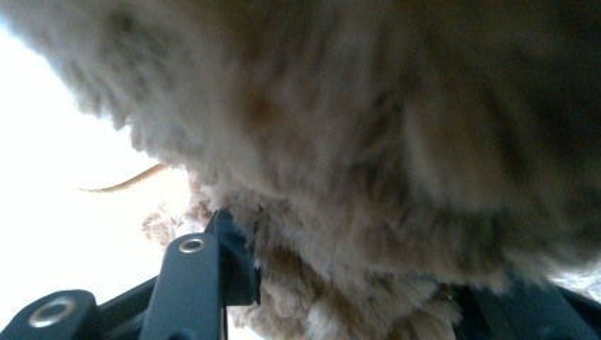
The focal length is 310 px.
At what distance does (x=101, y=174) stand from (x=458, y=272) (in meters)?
0.22

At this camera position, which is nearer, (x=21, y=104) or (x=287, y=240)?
(x=287, y=240)

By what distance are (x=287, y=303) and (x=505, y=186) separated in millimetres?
52

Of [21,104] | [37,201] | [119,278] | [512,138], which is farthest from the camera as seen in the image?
[21,104]

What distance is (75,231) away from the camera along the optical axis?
0.18 meters

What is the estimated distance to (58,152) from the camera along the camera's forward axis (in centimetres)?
21.8

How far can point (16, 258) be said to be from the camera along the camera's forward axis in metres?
0.17

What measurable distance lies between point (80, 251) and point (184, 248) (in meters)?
0.14

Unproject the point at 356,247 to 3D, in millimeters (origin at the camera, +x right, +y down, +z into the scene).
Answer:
(11, 15, 60)

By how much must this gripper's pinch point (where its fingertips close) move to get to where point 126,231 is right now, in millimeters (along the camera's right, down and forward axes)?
(-112, 30, 70)

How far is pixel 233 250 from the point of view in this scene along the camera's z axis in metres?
0.07

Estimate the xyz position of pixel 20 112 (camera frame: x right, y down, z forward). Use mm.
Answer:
(-225, -46, 246)

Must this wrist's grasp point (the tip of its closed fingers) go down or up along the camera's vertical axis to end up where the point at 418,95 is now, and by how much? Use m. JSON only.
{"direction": "up", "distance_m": 0.018}

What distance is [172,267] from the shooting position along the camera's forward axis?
6.3cm

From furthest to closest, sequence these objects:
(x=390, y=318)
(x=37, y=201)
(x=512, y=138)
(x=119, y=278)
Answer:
(x=37, y=201)
(x=119, y=278)
(x=390, y=318)
(x=512, y=138)

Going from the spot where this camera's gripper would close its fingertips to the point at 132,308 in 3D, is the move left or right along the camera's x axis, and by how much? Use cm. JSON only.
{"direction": "left", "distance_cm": 4.3}

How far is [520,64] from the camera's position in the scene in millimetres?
42

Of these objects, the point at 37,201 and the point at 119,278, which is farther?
the point at 37,201

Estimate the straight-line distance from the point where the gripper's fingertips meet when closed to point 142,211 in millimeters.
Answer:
135

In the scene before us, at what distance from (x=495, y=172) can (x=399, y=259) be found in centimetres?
2.3

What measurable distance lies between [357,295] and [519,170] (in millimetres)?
40

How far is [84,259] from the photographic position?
16.8cm

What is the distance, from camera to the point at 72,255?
0.17 meters

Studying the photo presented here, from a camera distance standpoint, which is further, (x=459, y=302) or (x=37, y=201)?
(x=37, y=201)

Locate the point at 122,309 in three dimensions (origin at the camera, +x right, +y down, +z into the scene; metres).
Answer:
(-0.035, 0.028, 0.061)

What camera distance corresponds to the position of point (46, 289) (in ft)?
0.51
